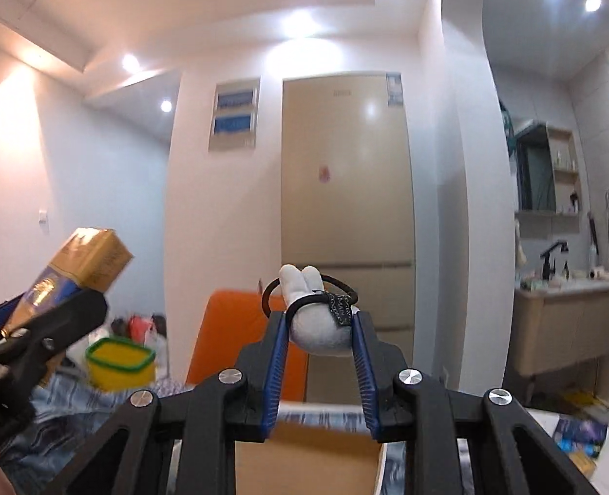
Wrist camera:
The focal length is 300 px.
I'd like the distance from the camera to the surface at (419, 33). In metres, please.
1.469 m.
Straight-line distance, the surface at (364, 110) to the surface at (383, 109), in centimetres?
7.9 cm.
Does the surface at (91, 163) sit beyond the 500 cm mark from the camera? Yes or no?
No.
